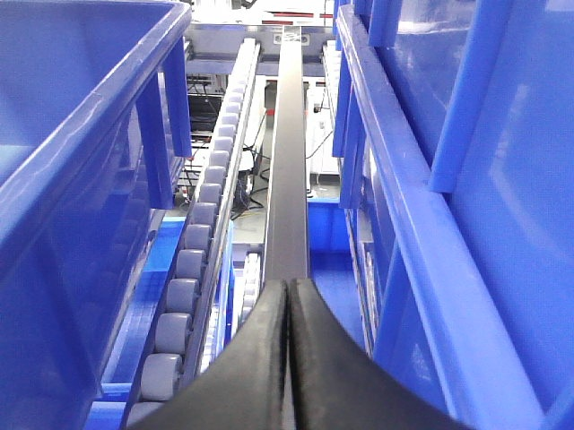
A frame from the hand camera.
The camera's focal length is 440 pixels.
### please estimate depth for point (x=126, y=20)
~44.3 centimetres

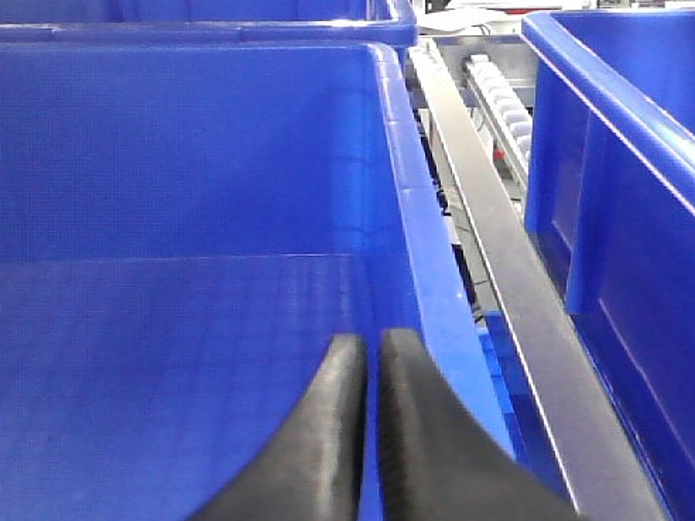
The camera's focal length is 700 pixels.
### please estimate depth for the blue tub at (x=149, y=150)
~47.0 centimetres

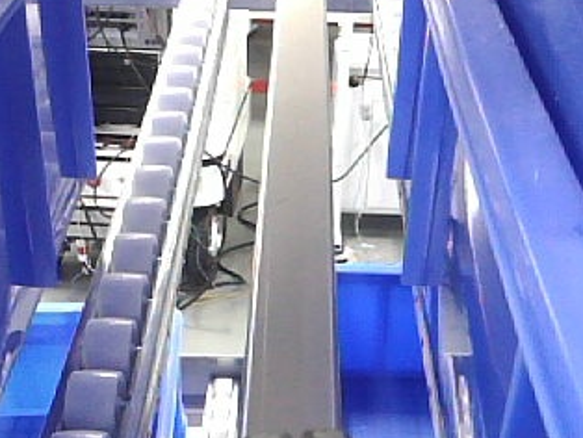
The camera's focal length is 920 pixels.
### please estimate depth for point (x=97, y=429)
~35.9 centimetres

